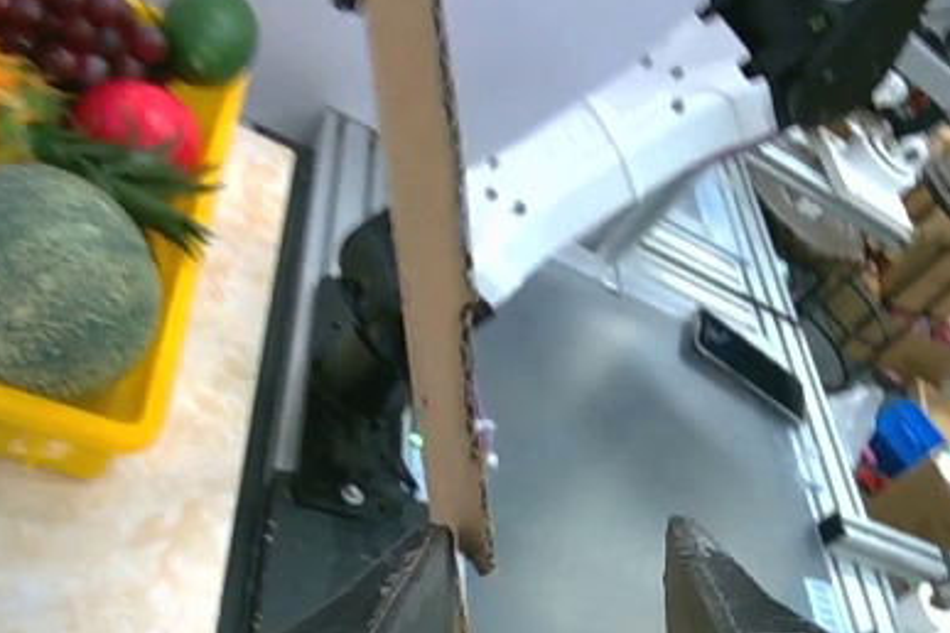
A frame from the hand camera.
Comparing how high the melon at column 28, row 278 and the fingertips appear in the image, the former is higher.
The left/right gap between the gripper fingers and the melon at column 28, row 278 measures 23.3 centimeters left.
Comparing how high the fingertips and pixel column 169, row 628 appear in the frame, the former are higher.
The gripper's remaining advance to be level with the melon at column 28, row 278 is 23.5 centimeters.
